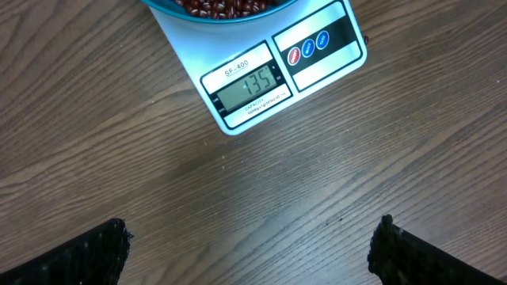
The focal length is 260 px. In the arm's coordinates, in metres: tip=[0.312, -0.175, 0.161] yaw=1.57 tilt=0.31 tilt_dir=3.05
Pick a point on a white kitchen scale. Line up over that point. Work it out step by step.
White kitchen scale: at (261, 83)
Going straight down, the gripper lands at: (249, 152)
Error right in the image ≈ 0.010 m
Error up in the image ≈ 0.067 m
Image right, in the arm's axes = (cos(yaw), sin(yaw)) = (cos(1.57), sin(1.57)) = (0.001, 1.000)
Image up, in the arm's axes = (-sin(yaw), cos(yaw)) = (-1.000, 0.001)
Move = error right · image right + error up · image up = 0.010 · (0.001, 1.000) + 0.067 · (-1.000, 0.001) = (-0.067, 0.010) m
Goal = tip + move = (0.312, -0.175) + (-0.067, 0.010) = (0.245, -0.165) m
Length of the move = √((-0.067)² + 0.010²) = 0.068 m
Lined up already (within 0.02 m)? 0.068 ≥ 0.02, so no
